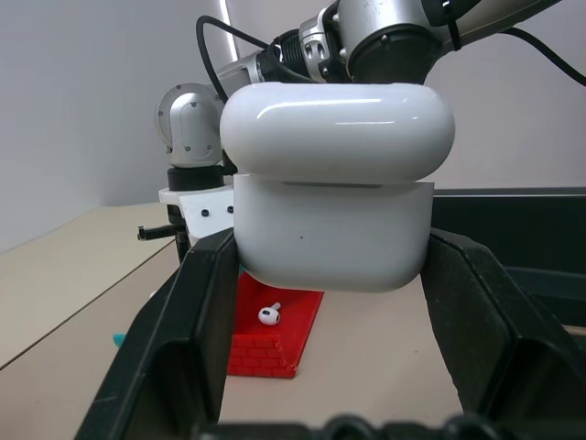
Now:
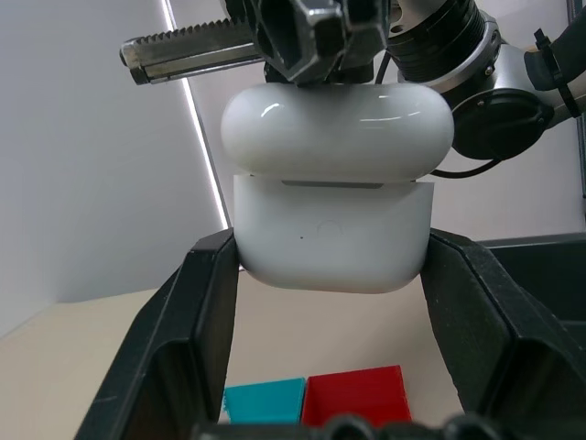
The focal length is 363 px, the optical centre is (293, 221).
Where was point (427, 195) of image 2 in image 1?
on the gripper
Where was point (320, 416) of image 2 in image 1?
hidden
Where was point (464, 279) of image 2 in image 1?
on the gripper
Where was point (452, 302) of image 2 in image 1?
on the gripper
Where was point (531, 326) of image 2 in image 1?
on the gripper
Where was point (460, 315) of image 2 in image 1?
on the gripper
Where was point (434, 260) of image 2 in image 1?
on the gripper
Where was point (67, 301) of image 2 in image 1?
[109, 204]
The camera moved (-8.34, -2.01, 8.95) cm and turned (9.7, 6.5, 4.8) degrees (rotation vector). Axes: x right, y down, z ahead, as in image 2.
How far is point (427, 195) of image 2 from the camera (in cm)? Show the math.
Same point in image 1: it moves with the camera, so can't triangulate
Estimated depth ≈ 8.4 cm
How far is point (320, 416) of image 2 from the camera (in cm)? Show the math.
Same point in image 1: hidden, so can't triangulate
Estimated depth ≈ 26.8 cm
